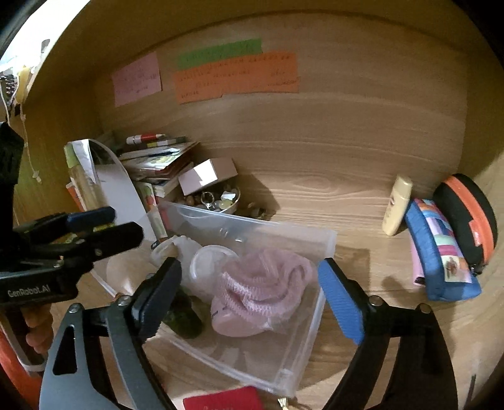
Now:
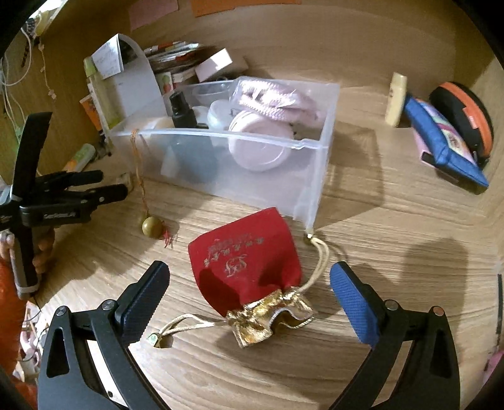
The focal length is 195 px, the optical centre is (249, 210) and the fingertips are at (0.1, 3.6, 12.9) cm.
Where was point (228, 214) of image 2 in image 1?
[214, 376]
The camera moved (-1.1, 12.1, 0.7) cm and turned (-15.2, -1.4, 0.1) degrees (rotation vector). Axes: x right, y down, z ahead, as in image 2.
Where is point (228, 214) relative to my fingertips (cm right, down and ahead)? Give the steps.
Same point in image 1: (214, 376)
Lens distortion: too large to triangulate
Depth by eye ≈ 17.2 cm
Right of the camera = (x − centre x) × depth / focal length = (228 − 249) × 17.2 / 195 = -1.9 cm
Down from the camera = (y − centre y) × depth / focal length = (214 − 210) × 17.2 / 195 = 0.4 cm
Offset = (right, down, depth) − fingertips = (-1.9, 0.4, 17.2) − (0.1, 3.6, 12.9) = (-2.0, -3.2, 4.3) cm
Between the fingers? no
